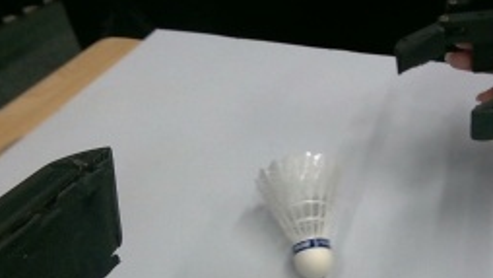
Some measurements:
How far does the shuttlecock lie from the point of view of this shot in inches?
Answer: 11.4 inches
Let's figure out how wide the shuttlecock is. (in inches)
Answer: 1.6 inches
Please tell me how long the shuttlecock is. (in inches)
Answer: 3.1 inches
